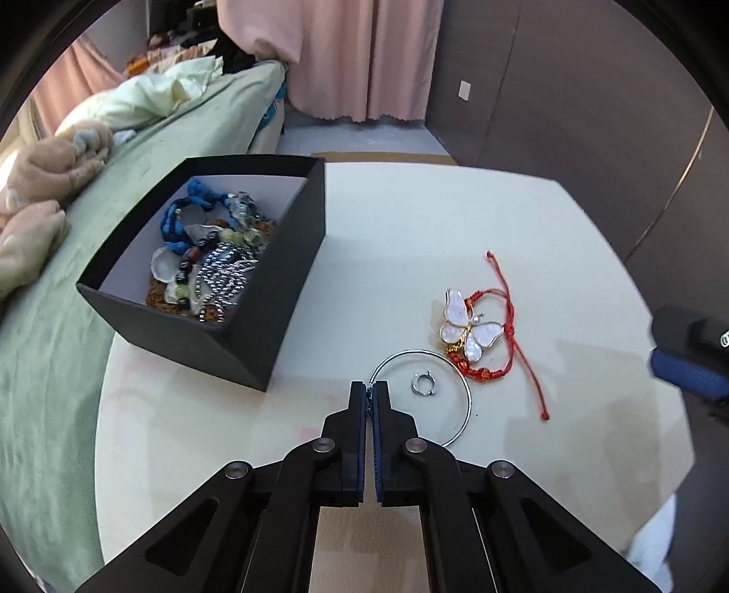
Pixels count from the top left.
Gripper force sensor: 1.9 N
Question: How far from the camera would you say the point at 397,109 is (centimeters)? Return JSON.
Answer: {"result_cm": 123.8}

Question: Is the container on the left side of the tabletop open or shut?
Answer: Open

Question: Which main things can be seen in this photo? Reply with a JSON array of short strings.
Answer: ["white table", "black box of jewelry", "red cord bracelet with a butterfly charm", "thin metal hoop", "small metal ring", "black gripper", "bed with green cover", "pink curtains"]

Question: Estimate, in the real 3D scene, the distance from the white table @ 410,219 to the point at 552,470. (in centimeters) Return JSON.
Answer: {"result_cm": 18.8}

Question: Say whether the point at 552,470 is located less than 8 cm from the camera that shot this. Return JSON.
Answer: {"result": false}

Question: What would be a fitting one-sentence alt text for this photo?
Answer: A black gripper reaches over a white table holding a box of jewelry, a metal hoop and a red butterfly bracelet.

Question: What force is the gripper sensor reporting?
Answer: 1.9 N

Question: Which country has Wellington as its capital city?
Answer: Wellington is the capital of New Zealand.

